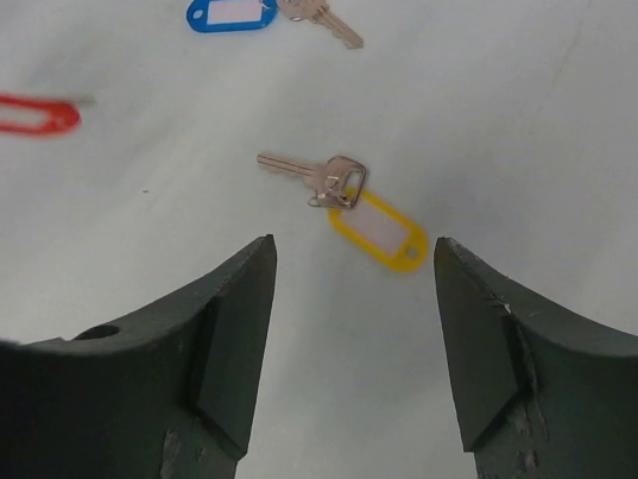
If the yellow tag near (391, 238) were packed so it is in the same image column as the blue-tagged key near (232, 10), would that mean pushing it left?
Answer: Yes.
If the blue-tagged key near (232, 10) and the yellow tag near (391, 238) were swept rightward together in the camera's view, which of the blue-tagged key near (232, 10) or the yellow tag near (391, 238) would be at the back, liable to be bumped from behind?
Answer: The blue-tagged key.
